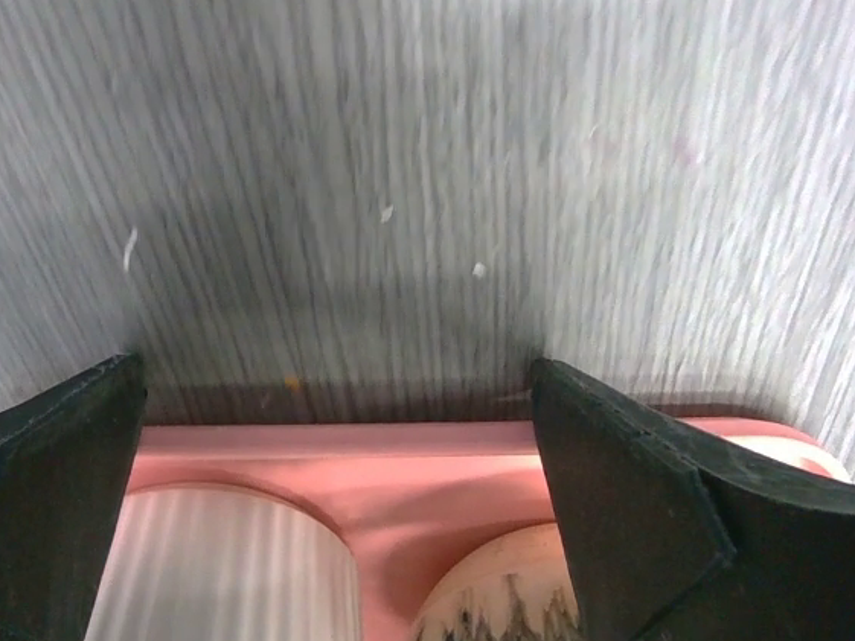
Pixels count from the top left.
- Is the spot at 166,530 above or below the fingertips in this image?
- below
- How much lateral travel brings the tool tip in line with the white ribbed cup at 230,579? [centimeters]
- left 2.2 cm
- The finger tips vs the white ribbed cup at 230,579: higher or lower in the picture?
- higher
